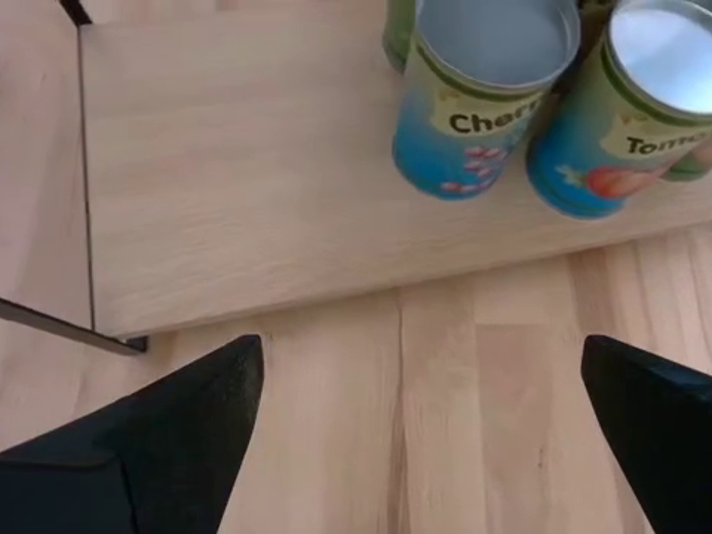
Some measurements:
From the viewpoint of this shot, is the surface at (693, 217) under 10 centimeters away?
no

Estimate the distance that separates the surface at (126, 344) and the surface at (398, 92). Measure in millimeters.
217

